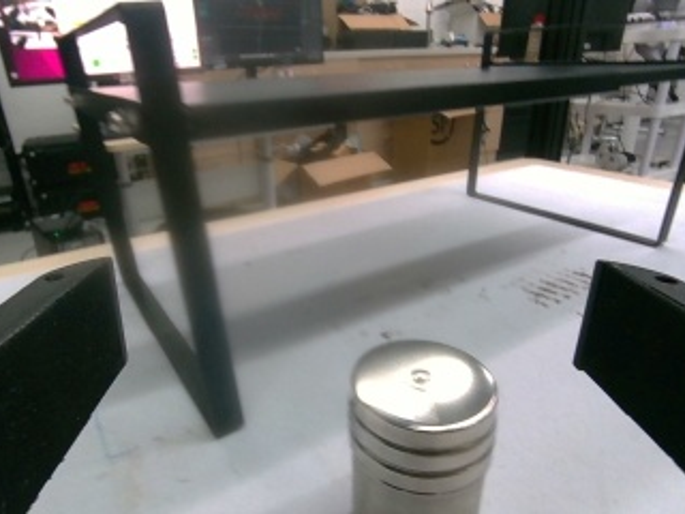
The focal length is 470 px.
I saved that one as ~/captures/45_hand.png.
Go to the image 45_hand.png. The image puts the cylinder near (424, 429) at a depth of 5 in.
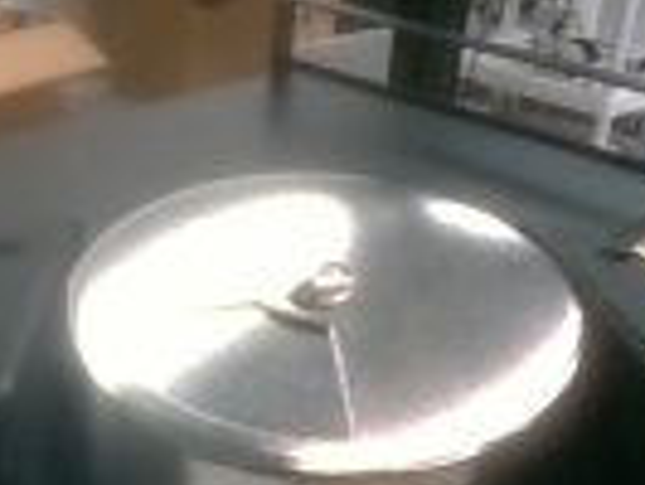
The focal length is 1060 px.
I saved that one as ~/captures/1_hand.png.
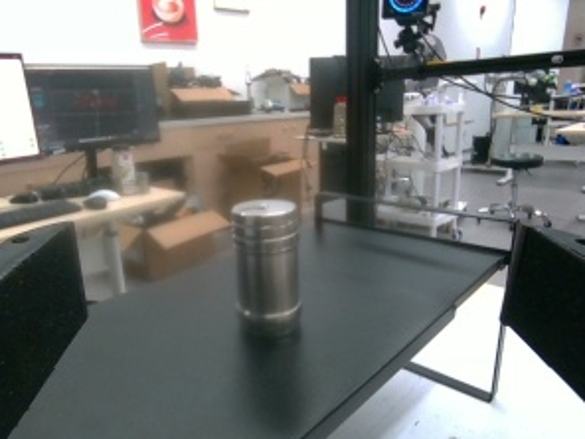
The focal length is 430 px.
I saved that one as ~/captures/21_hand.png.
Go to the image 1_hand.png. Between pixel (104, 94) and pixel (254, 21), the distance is 19 in.
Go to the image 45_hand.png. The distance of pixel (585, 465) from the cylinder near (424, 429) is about 5 in.
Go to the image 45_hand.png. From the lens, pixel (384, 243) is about 17 in away.
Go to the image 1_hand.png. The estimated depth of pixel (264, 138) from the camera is 17 in.
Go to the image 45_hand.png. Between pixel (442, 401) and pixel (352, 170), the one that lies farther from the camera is pixel (352, 170).
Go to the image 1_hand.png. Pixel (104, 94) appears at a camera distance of 117 in.
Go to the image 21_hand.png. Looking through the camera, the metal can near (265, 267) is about 10 in away.
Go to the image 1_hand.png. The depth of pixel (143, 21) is 112 in.
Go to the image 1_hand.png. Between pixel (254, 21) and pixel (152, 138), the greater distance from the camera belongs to pixel (254, 21).
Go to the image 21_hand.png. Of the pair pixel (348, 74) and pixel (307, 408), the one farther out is pixel (348, 74).
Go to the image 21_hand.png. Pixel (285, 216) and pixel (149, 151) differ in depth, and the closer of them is pixel (285, 216).
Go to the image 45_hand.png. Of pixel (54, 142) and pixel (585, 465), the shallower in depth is pixel (585, 465).
